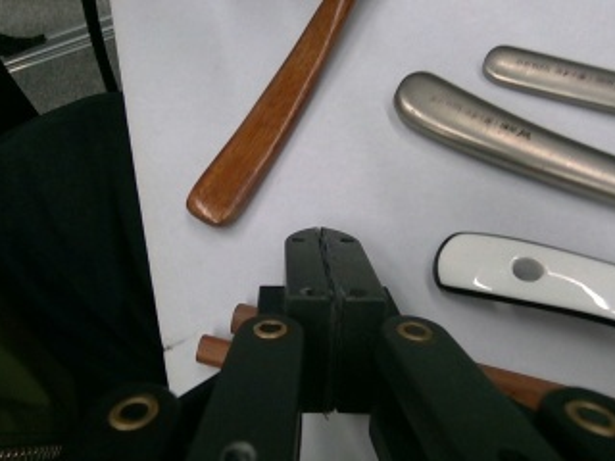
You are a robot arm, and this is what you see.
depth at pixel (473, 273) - 10.4 centimetres
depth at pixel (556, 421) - 5.4 centimetres
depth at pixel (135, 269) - 20.5 centimetres
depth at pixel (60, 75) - 97.4 centimetres
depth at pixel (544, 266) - 10.0 centimetres
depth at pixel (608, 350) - 10.3 centimetres
